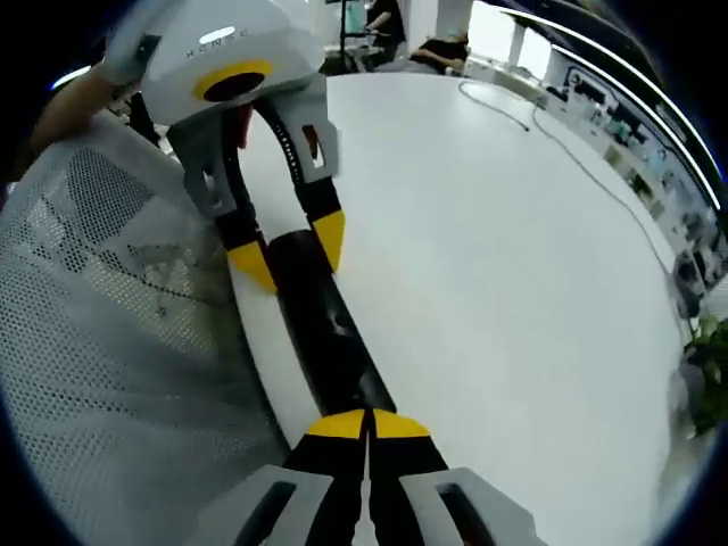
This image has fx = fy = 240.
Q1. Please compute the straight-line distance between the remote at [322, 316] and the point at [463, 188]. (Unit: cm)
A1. 20.6

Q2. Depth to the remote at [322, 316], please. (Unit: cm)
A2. 14.4

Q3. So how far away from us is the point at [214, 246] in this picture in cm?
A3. 18.8

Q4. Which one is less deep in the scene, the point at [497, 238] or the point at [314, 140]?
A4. point at [314, 140]

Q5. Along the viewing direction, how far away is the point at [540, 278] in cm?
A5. 18.2

